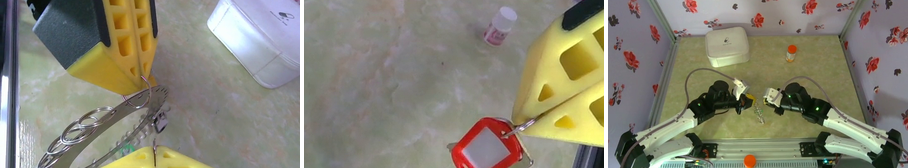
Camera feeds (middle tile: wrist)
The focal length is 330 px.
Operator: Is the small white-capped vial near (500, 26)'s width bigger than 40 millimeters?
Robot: No.
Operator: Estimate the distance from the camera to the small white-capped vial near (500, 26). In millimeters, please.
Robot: About 428 millimeters.
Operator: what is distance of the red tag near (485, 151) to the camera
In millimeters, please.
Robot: About 125 millimeters.
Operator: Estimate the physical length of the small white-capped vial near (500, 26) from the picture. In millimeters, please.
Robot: About 56 millimeters.
